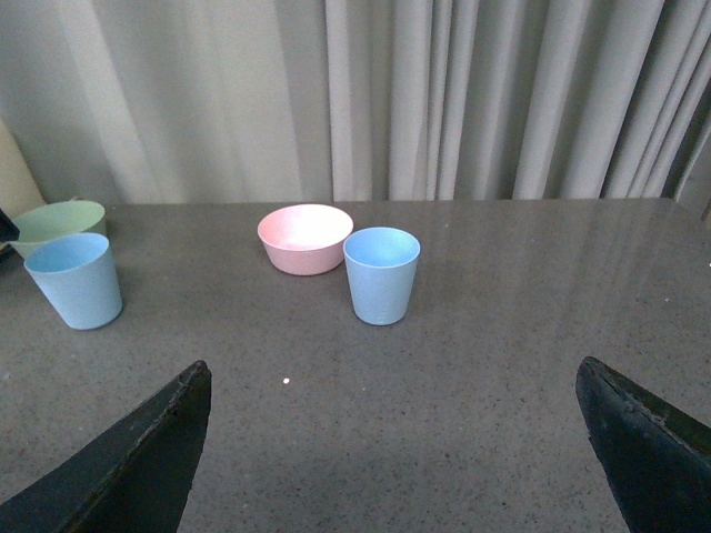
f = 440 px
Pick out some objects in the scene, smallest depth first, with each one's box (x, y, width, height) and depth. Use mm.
1. blue cup: [24, 233, 98, 97]; 418 mm
2. blue cup: [343, 228, 77, 97]; 481 mm
3. pink bowl: [258, 204, 95, 71]; 607 mm
4. green bowl: [10, 200, 96, 58]; 614 mm

